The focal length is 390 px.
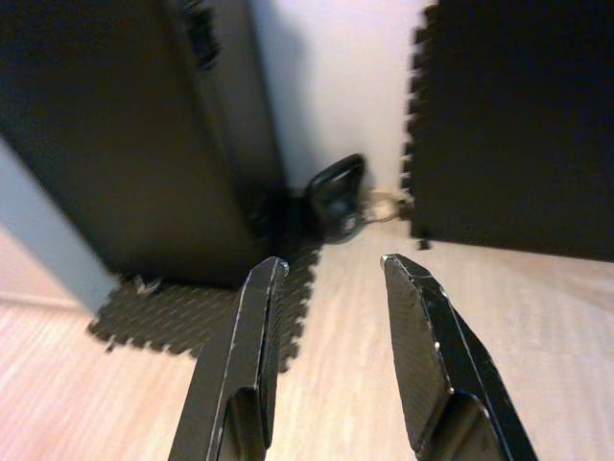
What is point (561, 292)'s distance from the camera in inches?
35.45

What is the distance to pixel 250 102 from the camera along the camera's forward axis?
2.729ft

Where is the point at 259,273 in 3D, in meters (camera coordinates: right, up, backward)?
(-0.012, -0.010, -0.095)

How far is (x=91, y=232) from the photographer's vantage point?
93.3cm

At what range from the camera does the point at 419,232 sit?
105.4 cm

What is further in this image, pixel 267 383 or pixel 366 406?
pixel 366 406

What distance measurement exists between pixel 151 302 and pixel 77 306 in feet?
0.612

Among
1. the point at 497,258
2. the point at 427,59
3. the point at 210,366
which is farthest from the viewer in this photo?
the point at 497,258

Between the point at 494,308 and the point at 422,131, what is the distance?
44.2 centimetres

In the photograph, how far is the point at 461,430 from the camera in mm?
69

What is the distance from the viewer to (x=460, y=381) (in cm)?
6.8

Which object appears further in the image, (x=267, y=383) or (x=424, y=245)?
(x=424, y=245)

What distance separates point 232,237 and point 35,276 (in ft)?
1.619

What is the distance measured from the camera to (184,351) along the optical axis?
92.9cm

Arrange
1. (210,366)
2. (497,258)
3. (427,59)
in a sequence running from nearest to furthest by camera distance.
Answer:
1. (210,366)
2. (427,59)
3. (497,258)

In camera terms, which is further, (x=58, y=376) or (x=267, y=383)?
(x=58, y=376)

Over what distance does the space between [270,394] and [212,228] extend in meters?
0.779

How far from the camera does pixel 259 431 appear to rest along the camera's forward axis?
7.1cm

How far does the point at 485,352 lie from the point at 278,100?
0.944 meters

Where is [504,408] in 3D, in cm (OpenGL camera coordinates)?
(3.2, -3.0, -6.4)

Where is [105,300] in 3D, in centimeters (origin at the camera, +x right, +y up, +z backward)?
(-55.2, -19.0, -105.7)

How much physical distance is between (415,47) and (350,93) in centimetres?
16.8

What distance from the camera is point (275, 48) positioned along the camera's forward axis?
2.845 feet
